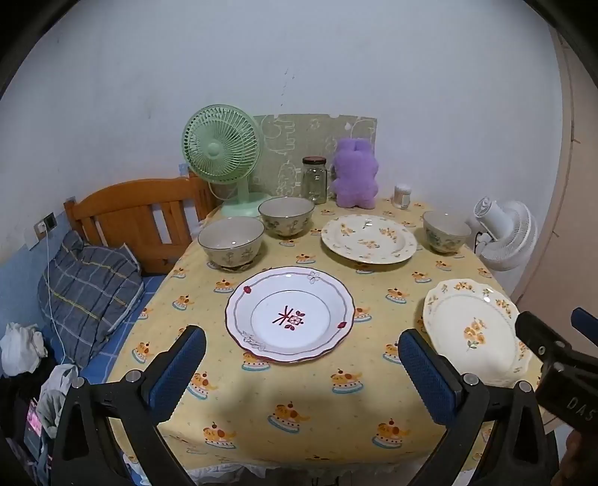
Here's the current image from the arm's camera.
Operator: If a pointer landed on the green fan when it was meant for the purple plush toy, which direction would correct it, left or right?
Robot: right
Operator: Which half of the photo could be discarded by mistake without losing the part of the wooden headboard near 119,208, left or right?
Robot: right
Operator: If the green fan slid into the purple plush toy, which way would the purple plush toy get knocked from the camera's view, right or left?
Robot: right
